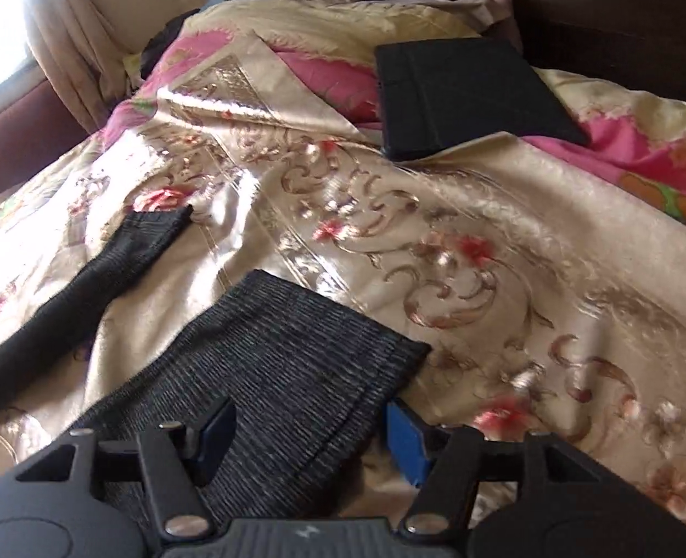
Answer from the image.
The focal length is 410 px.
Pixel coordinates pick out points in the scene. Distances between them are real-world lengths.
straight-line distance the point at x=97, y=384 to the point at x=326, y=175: 23.5 centimetres
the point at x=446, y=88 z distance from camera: 34.2 centimetres
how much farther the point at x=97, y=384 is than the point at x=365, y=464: 8.0 centimetres
